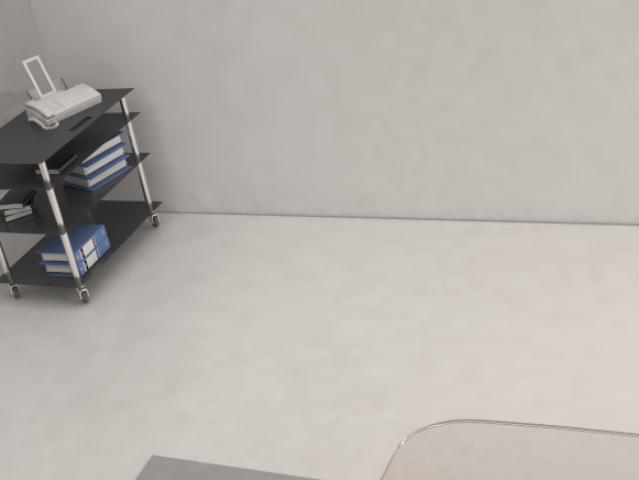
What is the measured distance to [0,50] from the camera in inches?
210

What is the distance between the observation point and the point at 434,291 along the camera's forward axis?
4797mm

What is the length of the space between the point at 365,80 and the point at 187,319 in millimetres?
1549

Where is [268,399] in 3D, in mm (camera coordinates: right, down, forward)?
(-220, 692, 4215)

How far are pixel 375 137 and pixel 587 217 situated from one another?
1.17 m

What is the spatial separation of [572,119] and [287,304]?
5.45ft

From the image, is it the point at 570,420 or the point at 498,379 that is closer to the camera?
the point at 570,420

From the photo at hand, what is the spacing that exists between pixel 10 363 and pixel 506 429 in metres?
2.87

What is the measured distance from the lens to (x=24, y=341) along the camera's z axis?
16.1 feet

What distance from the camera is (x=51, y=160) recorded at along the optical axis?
5.03 m

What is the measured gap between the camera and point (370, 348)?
4447mm

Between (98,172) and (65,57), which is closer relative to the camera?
(98,172)

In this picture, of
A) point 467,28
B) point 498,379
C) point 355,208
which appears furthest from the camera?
point 355,208

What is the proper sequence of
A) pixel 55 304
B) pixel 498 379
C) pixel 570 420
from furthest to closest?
1. pixel 55 304
2. pixel 498 379
3. pixel 570 420

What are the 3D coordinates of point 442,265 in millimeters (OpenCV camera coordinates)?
(619, 133, 4995)

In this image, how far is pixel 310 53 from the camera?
204 inches

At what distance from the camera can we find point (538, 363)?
4184 mm

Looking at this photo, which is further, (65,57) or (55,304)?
(65,57)

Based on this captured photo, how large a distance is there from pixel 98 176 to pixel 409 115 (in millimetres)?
1732

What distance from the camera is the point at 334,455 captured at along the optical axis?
12.6 feet

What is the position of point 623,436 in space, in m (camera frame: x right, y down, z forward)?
(0.81, 0.53, 2.68)

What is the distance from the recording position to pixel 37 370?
4661 millimetres

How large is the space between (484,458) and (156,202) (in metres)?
3.58
